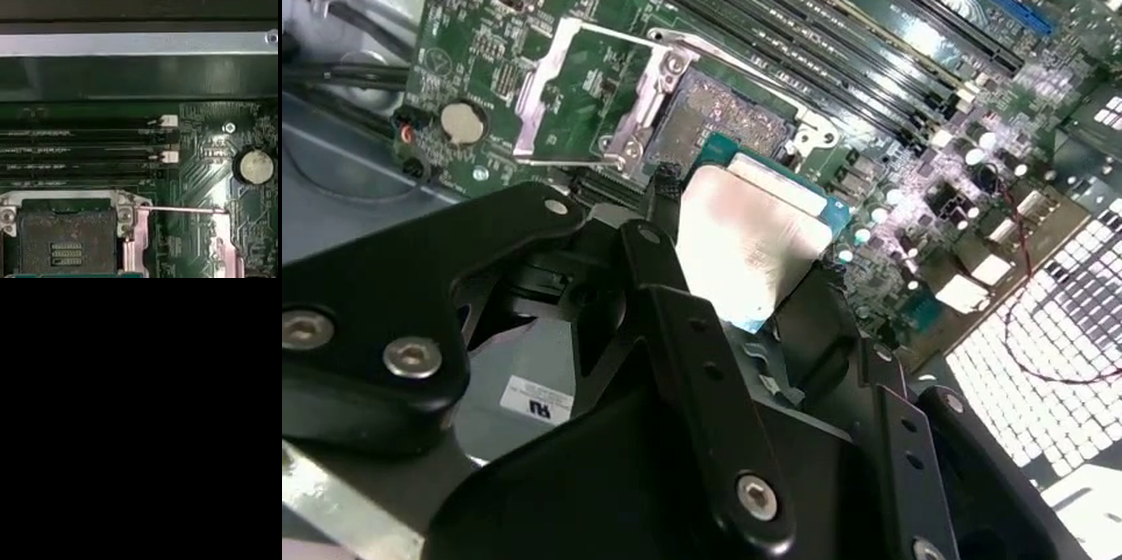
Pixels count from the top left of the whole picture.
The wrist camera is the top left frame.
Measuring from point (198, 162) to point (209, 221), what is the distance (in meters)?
0.04

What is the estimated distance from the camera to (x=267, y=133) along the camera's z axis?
0.30 meters

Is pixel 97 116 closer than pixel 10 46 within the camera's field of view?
No

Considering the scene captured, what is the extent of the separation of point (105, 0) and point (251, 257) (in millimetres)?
209

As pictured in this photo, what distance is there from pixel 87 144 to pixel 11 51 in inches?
6.00

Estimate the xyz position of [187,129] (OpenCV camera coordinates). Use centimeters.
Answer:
(2.8, -0.6, 29.0)

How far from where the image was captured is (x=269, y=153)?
0.30 m

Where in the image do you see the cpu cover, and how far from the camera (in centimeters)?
(226, 266), 28.5 centimeters

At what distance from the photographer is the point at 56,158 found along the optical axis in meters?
0.27

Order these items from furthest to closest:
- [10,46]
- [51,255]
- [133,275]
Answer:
[51,255]
[133,275]
[10,46]

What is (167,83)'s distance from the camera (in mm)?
243

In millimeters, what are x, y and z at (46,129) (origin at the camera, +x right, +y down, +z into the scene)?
(-55, -6, 273)

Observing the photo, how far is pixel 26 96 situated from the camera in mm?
262

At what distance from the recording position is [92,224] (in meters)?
0.27

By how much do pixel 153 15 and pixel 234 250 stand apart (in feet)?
0.62

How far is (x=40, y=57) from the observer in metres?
0.13

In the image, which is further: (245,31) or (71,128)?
(71,128)

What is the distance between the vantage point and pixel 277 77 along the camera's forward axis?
23.7 centimetres
